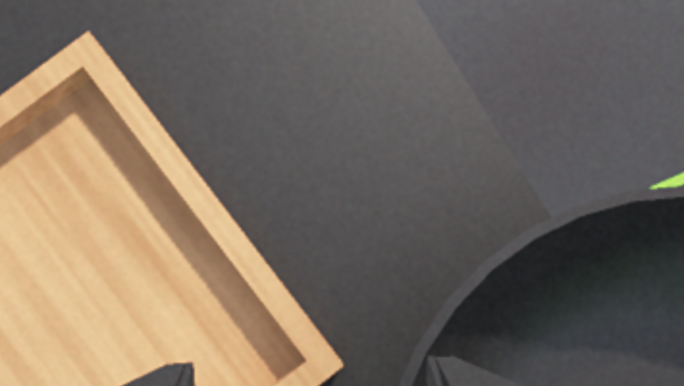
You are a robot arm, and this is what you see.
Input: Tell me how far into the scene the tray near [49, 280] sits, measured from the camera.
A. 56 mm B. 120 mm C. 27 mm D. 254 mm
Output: D.
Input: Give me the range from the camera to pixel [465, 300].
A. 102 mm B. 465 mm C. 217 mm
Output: C.
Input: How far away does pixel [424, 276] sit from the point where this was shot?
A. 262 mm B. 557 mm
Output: A.
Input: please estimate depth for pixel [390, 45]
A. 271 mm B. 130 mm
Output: A.
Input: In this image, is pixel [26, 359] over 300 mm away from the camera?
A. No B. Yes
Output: A.
